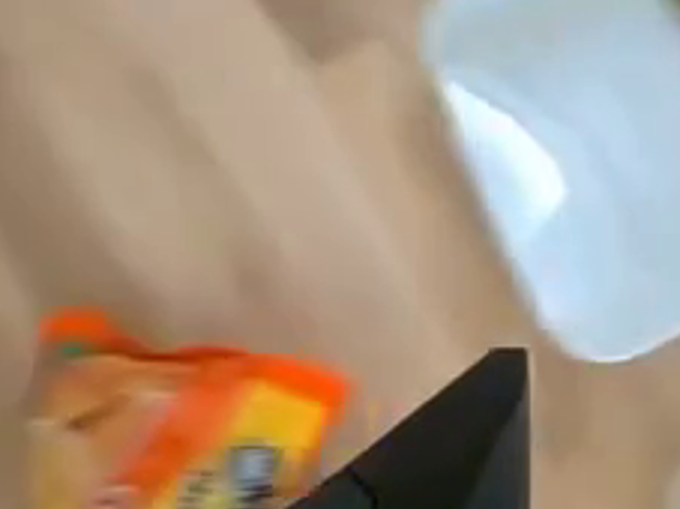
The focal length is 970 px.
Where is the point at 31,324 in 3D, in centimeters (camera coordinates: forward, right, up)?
(39.6, -11.0, -2.6)

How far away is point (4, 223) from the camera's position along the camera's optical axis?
1.307 feet

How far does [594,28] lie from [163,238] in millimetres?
192

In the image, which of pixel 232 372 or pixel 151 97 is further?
pixel 151 97

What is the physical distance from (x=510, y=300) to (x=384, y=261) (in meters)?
0.054

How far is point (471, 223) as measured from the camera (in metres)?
0.396

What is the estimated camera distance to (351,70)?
400 millimetres

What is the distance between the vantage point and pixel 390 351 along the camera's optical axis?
0.394 m

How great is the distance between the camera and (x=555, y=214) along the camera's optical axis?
1.279 feet

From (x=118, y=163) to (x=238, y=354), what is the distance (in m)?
0.093

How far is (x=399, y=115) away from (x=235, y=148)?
6.6 cm

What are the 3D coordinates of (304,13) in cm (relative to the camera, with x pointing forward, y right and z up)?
(40.2, -1.3, 9.7)

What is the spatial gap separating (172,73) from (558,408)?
204mm

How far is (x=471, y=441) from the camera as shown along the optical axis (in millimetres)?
80

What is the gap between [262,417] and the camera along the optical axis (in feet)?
1.163

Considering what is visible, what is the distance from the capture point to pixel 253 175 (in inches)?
15.68

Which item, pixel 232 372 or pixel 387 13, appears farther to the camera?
pixel 387 13

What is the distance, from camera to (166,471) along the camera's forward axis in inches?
13.77

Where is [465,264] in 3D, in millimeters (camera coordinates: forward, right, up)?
(395, 52, -4)
